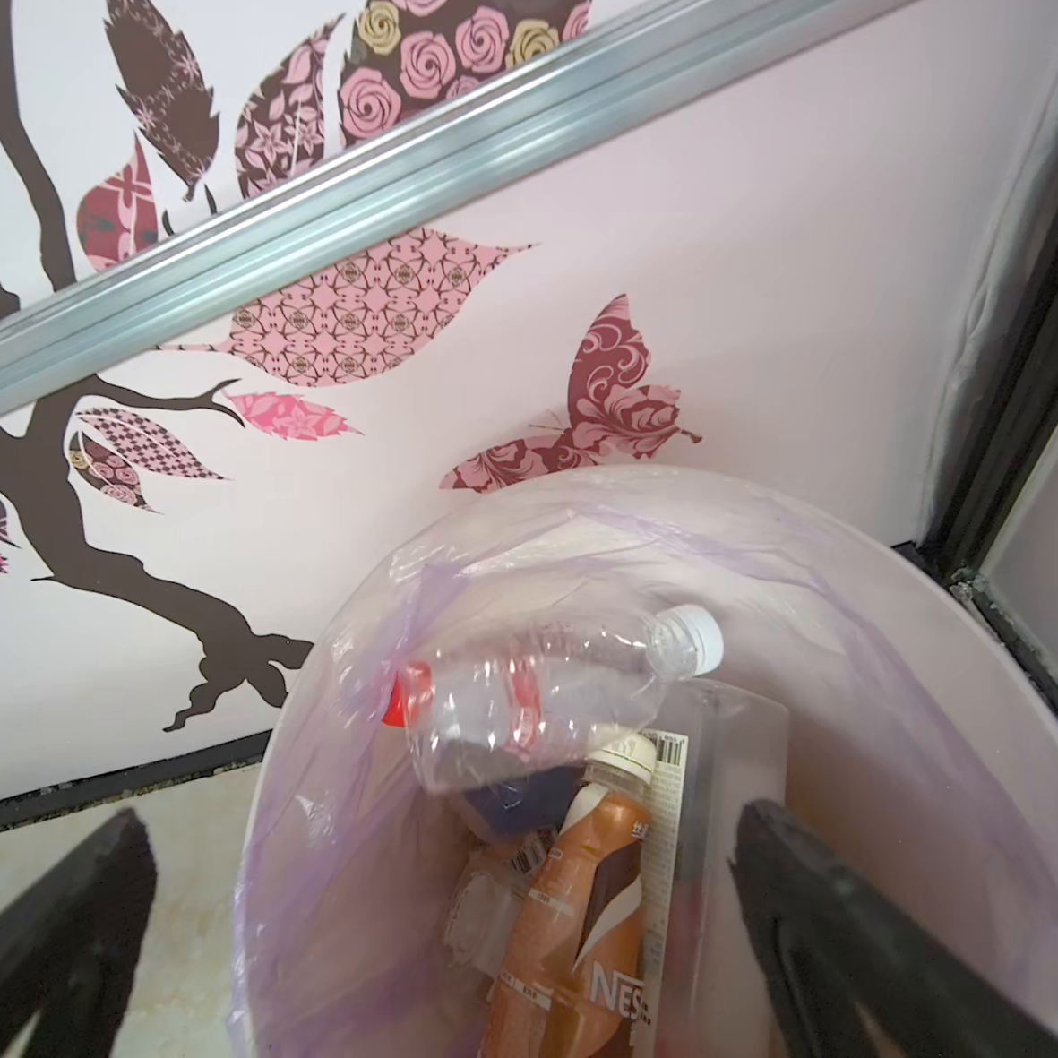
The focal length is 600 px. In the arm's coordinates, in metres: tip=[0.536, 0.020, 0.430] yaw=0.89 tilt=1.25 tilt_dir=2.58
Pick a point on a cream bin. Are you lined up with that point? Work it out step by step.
Cream bin: at (909, 727)
Where the gripper would land if lowered straight down: (617, 1000)
Error right in the picture ≈ 0.125 m
Error up in the picture ≈ 0.064 m
Picture right, in the arm's axes = (cos(yaw), sin(yaw)) = (cos(0.89), sin(0.89)) = (0.629, 0.777)
Picture up, in the arm's axes = (-sin(yaw), cos(yaw)) = (-0.777, 0.629)
Move = error right · picture right + error up · picture up = 0.125 · (0.629, 0.777) + 0.064 · (-0.777, 0.629) = (0.029, 0.137) m
Target = tip + move = (0.536, 0.020) + (0.029, 0.137) = (0.565, 0.157) m
Length of the move = √(0.029² + 0.137²) = 0.140 m
Lined up (within 0.02 m)? 0.140 ≥ 0.02, so no
